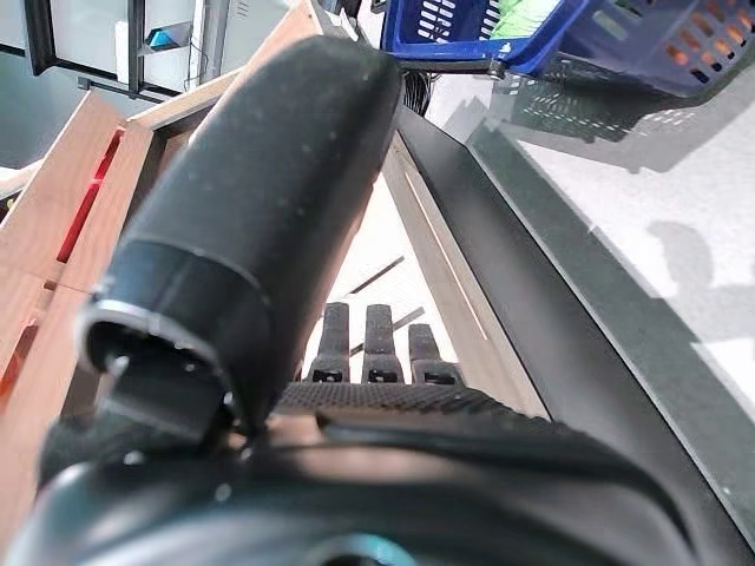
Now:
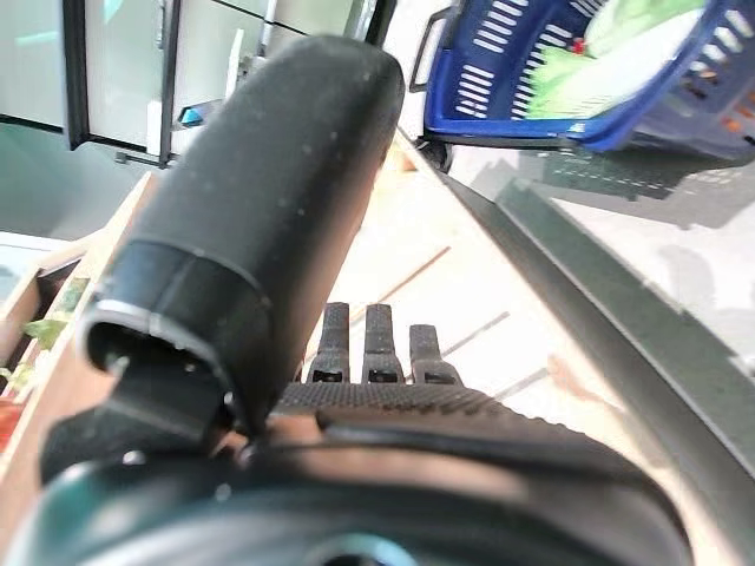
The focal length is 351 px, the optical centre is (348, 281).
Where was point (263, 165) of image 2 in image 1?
on the gripper
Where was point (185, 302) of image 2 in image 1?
on the gripper
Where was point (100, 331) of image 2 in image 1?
on the gripper
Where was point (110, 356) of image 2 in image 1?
on the gripper
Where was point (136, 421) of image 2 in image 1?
on the gripper
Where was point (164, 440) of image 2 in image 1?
on the gripper
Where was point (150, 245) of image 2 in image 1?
on the gripper
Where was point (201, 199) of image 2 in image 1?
on the gripper
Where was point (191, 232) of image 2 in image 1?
on the gripper
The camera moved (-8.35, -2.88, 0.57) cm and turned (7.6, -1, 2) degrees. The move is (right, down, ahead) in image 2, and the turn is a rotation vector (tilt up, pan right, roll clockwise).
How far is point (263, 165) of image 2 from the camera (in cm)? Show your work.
Same point in image 1: it moves with the camera, so can't triangulate
Depth by eye: about 6.2 cm
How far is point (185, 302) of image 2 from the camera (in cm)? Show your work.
Same point in image 1: it moves with the camera, so can't triangulate
Depth by eye: about 5.0 cm
